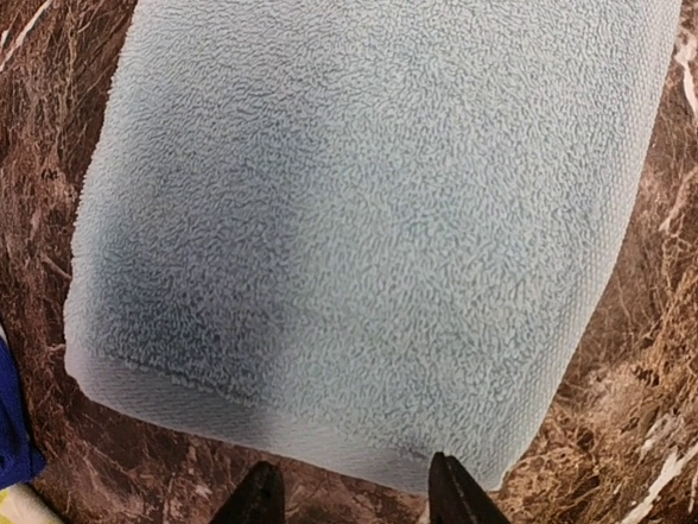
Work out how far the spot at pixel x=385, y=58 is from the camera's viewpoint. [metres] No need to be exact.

0.10 m

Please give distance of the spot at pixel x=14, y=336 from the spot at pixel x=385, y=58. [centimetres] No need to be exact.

21 cm

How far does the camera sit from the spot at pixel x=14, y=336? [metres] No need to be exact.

0.16 m

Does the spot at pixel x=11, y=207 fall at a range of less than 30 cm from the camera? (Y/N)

Y

